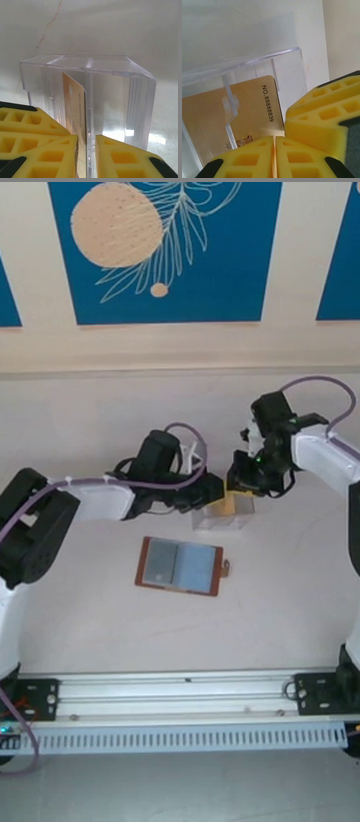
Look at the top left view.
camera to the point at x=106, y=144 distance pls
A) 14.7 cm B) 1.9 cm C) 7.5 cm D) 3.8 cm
C) 7.5 cm
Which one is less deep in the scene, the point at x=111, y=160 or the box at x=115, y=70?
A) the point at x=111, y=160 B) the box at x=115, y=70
A) the point at x=111, y=160
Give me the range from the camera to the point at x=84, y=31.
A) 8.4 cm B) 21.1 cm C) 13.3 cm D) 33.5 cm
C) 13.3 cm
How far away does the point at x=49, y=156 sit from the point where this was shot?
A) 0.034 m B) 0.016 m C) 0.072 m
C) 0.072 m
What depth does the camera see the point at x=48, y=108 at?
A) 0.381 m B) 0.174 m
B) 0.174 m
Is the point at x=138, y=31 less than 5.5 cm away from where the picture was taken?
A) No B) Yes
A) No
